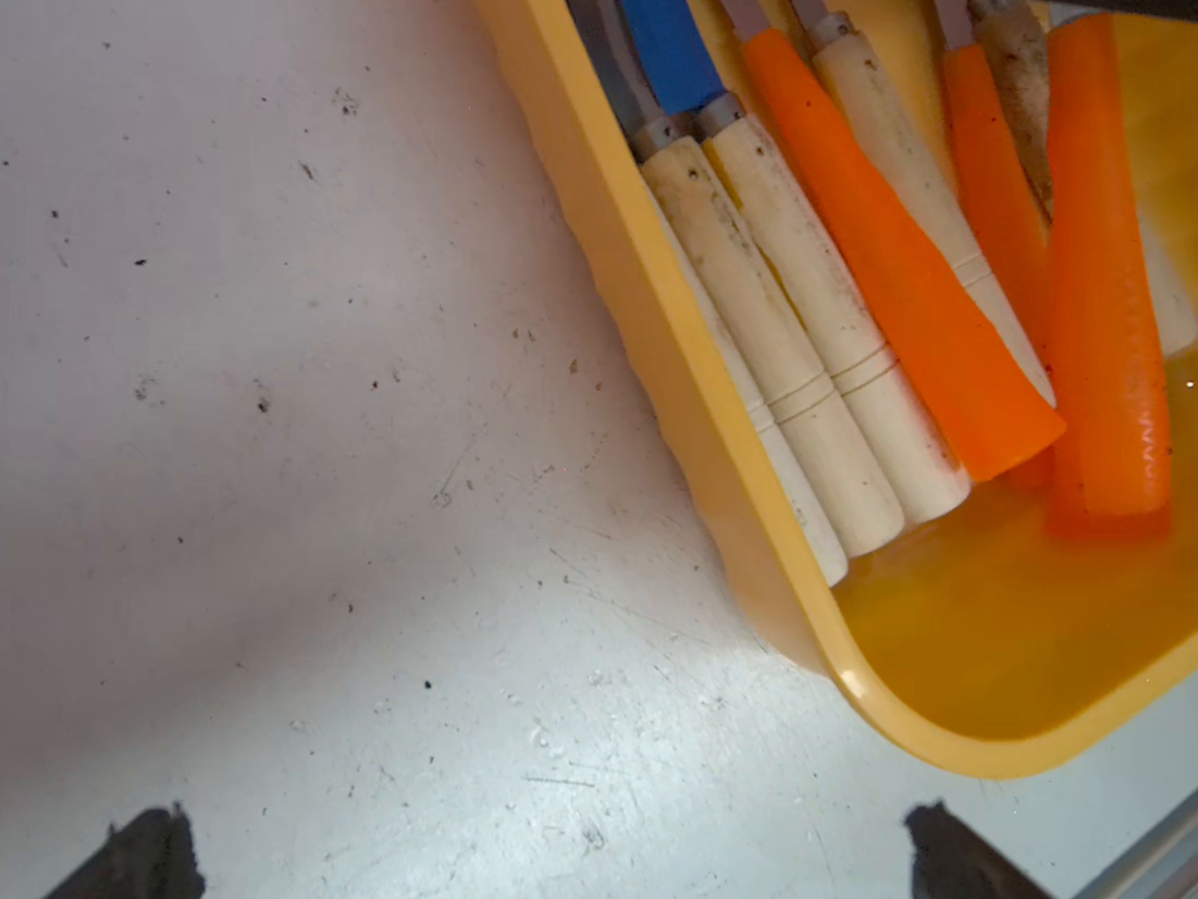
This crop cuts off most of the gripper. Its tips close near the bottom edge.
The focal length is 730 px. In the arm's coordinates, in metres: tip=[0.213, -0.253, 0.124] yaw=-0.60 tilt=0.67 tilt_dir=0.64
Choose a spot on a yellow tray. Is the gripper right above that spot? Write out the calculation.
Yellow tray: at (1000, 643)
Going straight down, the gripper lands at: (432, 703)
Offset right in the picture ≈ 0.148 m
Offset up in the picture ≈ 0.015 m
Picture right, in the arm's axes = (cos(yaw), sin(yaw)) = (cos(-0.60), sin(-0.60)) = (0.825, -0.565)
Picture up, in the arm's axes = (-sin(yaw), cos(yaw)) = (0.565, 0.825)
Move = offset right * picture right + offset up * picture up = 0.148 * (0.825, -0.565) + 0.015 * (0.565, 0.825) = (0.131, -0.071) m
Goal = tip + move = (0.213, -0.253) + (0.131, -0.071) = (0.344, -0.324) m
Distance to move = sqrt(0.131^2 + (-0.071)^2) = 0.149 m
Lined up (within 0.02 m)? 0.149 >= 0.02, so no
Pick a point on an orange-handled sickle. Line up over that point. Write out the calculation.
Orange-handled sickle: at (992, 416)
Going straight down, the gripper lands at: (432, 703)
Offset right in the picture ≈ 0.154 m
Offset up in the picture ≈ 0.075 m
Picture right, in the arm's axes = (cos(yaw), sin(yaw)) = (cos(-0.60), sin(-0.60)) = (0.825, -0.565)
Picture up, in the arm's axes = (-sin(yaw), cos(yaw)) = (0.565, 0.825)
Move = offset right * picture right + offset up * picture up = 0.154 * (0.825, -0.565) + 0.075 * (0.565, 0.825) = (0.169, -0.025) m
Goal = tip + move = (0.213, -0.253) + (0.169, -0.025) = (0.382, -0.278) m
Distance to move = sqrt(0.169^2 + (-0.025)^2) = 0.171 m
Already lined up (within 0.02 m)? 0.171 >= 0.02, so no
